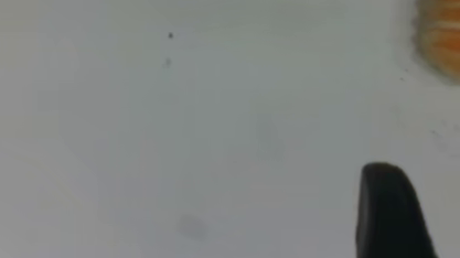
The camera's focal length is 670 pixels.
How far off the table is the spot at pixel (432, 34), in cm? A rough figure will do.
3
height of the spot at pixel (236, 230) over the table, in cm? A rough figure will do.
0
